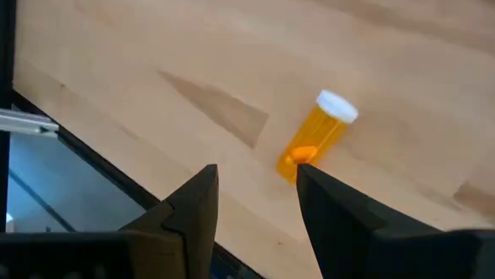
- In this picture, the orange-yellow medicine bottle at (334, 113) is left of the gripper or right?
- Right
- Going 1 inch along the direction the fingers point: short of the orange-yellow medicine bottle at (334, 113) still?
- Yes
